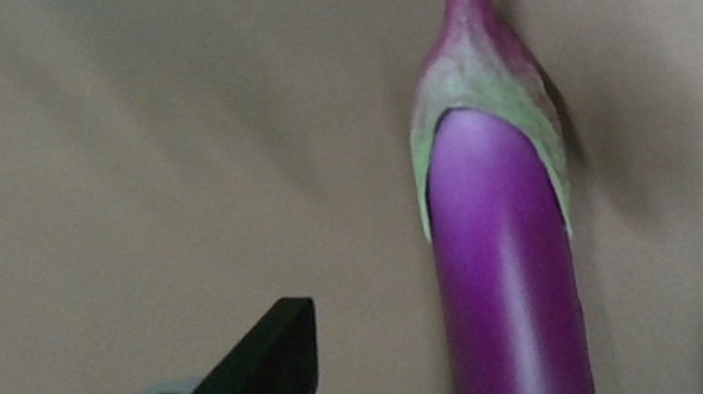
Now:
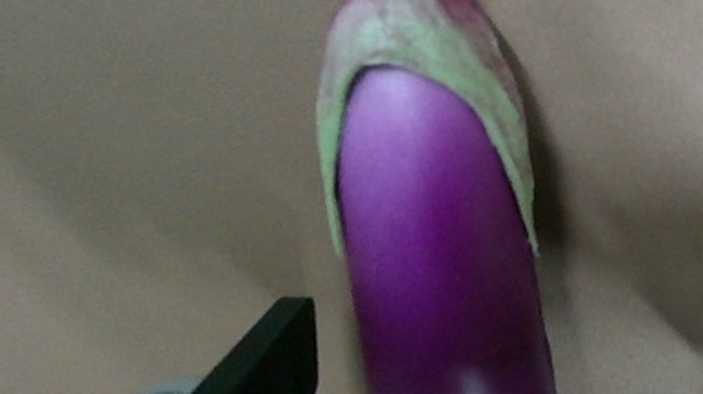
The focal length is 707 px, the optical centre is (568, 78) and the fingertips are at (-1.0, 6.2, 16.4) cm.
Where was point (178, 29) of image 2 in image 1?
[289, 60]
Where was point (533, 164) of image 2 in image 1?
[566, 166]
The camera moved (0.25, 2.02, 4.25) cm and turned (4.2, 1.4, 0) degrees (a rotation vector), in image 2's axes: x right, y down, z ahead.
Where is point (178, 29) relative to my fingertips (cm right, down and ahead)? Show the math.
In image 1: (289, 60)
Lens distortion: small
Corrected for the turn = (289, 60) rotated by (-4.2, -1.4, 0) degrees = (269, 112)
Shift in x = 269 - 178 = 91 px
Pixels from centre = 269 - 568 = -299 px
Depth = (focal length * move right - pixels from centre * move ahead) / shift = (707 * 0.25 - (-299) * 4.25) / 91 = (176.75 - (-1270.75)) / 91 = 1447.5 / 91 = 15.9 cm
Right of the camera = (x - centre x) * depth / focal length = (178 - 568) * 15.9 / 707 = -8.8 cm
Down from the camera = (y - centre y) * depth / focal length = (29 - 78) * 15.9 / 707 = -1.1 cm
From the fingertips = (right, down, depth) - fingertips = (-8.8, -1.1, 15.9) - (-1.0, 6.2, 16.4) = (-7.8, -7.3, -0.5) cm
Between the fingers? no
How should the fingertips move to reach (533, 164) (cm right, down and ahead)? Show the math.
In image 1: (566, 166)
Lens distortion: small
Corrected for the turn = (566, 166) rotated by (-4.2, -1.4, 0) degrees = (549, 219)
Shift in y = 219 - 164 = 55 px
Pixels from centre = 219 - 78 = 141 px
Depth = (focal length * move down - pixels from centre * move ahead) / shift = (707 * 2.02 - 141 * 4.25) / 55 = (1428.14 - 599.25) / 55 = 828.89 / 55 = 15.1 cm
Right of the camera = (x - centre x) * depth / focal length = (533 - 568) * 15.1 / 707 = -0.7 cm
Down from the camera = (y - centre y) * depth / focal length = (164 - 78) * 15.1 / 707 = 1.8 cm
From the fingertips = (right, down, depth) - fingertips = (-0.7, 1.8, 15.1) - (-1.0, 6.2, 16.4) = (0.3, -4.4, -1.3) cm
Between the fingers? no
